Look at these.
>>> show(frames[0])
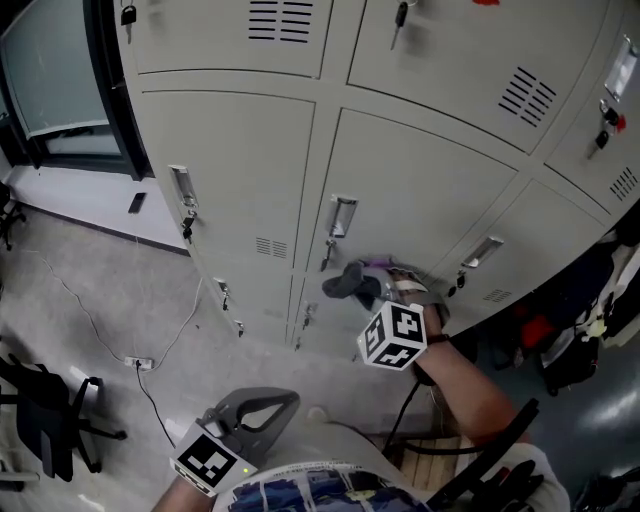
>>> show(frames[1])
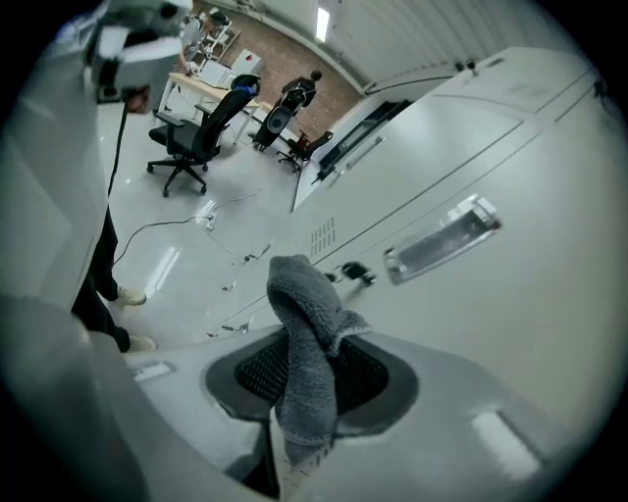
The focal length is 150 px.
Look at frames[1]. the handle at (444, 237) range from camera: 0.11 metres
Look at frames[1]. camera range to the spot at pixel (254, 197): 1.78 metres
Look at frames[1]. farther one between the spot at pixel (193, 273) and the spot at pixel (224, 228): the spot at pixel (224, 228)
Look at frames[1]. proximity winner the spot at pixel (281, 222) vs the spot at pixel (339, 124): the spot at pixel (281, 222)
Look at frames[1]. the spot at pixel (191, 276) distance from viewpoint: 0.88 metres
